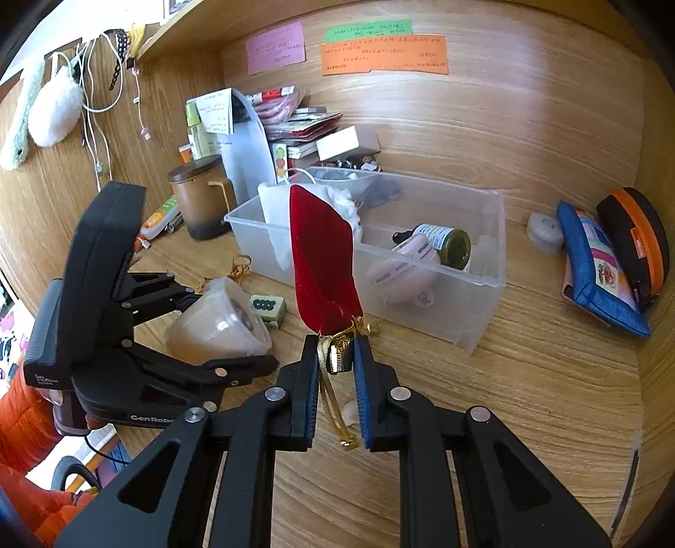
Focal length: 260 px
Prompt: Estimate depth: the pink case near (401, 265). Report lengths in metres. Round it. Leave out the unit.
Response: 0.17

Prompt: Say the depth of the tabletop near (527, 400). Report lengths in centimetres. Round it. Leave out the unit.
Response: 14

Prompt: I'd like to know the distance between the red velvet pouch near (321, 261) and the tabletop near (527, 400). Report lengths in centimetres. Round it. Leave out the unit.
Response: 19

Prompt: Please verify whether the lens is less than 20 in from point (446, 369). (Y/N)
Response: Y

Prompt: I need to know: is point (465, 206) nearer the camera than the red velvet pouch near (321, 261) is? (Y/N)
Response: N

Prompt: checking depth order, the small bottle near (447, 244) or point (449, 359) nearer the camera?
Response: point (449, 359)

